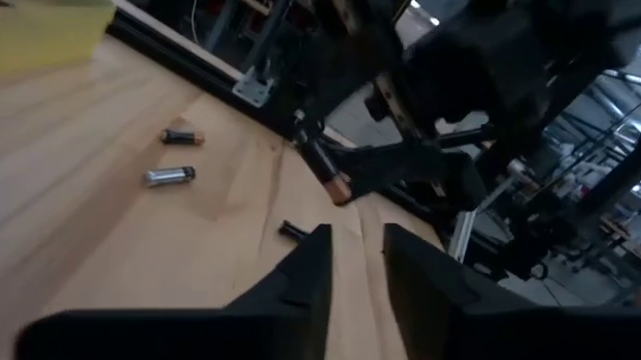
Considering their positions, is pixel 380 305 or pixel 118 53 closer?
pixel 380 305

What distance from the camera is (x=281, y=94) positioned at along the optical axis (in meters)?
0.530

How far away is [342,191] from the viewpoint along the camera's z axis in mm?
212

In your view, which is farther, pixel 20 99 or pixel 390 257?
pixel 20 99

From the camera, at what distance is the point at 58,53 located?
34.4cm

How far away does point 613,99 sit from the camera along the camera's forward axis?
4346 millimetres

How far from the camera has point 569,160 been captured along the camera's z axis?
4.577m

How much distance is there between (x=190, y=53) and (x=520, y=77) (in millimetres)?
503

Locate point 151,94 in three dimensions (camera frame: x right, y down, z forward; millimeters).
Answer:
(-209, -106, 417)

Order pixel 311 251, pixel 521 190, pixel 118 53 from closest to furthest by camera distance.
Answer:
pixel 311 251 < pixel 118 53 < pixel 521 190

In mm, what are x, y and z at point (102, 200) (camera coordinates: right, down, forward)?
(-165, 15, 255)

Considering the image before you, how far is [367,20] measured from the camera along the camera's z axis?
0.207 metres

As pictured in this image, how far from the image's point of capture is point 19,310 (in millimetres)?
173

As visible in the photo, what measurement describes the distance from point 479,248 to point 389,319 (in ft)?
1.352

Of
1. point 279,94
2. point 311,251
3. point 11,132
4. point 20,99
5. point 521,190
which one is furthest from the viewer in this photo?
point 521,190

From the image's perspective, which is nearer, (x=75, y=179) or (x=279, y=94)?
(x=75, y=179)

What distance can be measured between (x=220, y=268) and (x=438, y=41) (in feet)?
0.760

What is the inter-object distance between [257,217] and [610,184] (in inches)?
26.49

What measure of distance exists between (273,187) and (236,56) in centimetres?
307.5

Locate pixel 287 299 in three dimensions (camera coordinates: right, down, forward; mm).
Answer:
(-6, 22, 61)

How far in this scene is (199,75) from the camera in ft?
1.663

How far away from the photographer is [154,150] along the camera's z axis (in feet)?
1.105

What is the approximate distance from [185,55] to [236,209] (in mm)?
321
